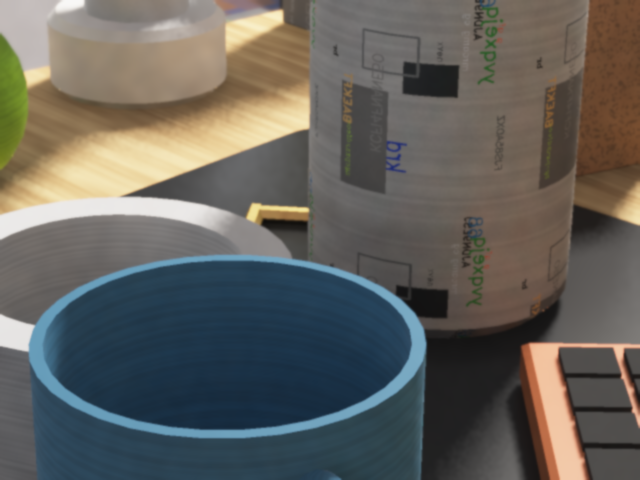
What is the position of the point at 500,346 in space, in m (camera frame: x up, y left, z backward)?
(-0.033, -0.056, -0.519)

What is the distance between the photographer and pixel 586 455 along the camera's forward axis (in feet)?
1.405

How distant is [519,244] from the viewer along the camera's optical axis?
51.1 cm

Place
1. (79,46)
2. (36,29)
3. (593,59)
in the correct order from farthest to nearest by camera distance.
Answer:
(36,29) > (79,46) > (593,59)

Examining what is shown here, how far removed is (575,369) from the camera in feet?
1.542

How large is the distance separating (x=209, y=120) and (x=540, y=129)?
0.780ft

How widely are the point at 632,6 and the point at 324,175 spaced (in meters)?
0.176

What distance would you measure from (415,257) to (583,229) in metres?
0.118

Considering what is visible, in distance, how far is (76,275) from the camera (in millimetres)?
495

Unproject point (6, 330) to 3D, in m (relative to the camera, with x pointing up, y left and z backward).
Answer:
(-0.023, 0.079, -0.420)

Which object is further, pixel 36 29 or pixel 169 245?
pixel 36 29

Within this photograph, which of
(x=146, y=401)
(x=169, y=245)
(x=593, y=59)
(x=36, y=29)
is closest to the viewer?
(x=146, y=401)

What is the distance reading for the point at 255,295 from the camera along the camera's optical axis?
1.303ft

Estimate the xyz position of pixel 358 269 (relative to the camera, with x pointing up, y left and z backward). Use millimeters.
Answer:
(-9, -12, -518)

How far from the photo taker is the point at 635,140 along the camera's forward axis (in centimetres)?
65.8

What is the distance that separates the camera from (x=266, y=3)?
382.1 cm

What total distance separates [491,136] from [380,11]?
0.050m

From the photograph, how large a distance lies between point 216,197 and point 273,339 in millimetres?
231

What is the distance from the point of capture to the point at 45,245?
486 millimetres

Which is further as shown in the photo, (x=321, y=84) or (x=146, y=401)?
(x=321, y=84)

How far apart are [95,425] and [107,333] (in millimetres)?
62

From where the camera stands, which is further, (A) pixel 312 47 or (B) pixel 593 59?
(B) pixel 593 59

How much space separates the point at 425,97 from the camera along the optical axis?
19.13 inches
